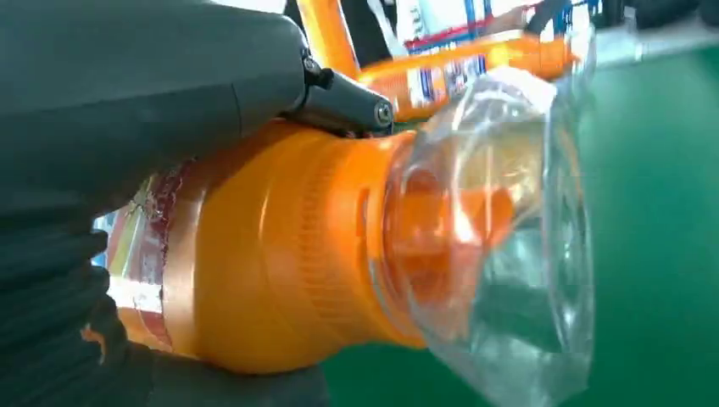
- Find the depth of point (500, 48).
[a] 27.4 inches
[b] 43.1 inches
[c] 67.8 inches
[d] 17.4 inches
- [d] 17.4 inches
